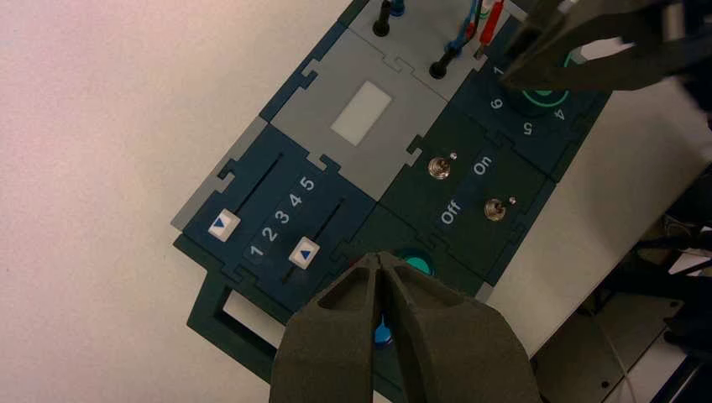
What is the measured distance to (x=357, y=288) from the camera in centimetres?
10.2

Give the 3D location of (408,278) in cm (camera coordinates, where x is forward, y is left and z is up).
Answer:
(11.0, -1.6, -2.2)

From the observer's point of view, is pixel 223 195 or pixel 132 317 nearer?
pixel 223 195

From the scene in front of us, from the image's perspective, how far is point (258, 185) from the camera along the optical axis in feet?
0.850

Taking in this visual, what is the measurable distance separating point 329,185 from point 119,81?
0.783 feet

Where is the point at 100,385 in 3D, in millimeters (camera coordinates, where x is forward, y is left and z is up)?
(305, 216, -154)

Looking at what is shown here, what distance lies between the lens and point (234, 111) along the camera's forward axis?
349 millimetres

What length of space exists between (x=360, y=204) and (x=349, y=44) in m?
0.125

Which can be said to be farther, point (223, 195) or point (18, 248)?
point (18, 248)

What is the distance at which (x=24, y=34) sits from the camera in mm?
334

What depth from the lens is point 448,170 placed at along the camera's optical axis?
0.277m

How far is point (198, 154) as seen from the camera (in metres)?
0.339

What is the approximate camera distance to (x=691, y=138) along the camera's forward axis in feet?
1.026

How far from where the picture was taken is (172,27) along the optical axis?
0.352m

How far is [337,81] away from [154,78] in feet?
0.626

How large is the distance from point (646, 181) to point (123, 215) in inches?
17.81

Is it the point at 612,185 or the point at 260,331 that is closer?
the point at 260,331

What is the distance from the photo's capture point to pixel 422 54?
0.287m

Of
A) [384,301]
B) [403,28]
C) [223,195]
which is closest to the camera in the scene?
[384,301]

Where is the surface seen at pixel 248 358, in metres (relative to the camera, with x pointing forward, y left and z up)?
(0.244, 0.072, -0.104)

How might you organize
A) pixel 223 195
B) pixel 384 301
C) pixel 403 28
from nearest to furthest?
pixel 384 301, pixel 223 195, pixel 403 28

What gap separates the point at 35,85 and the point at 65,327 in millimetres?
220
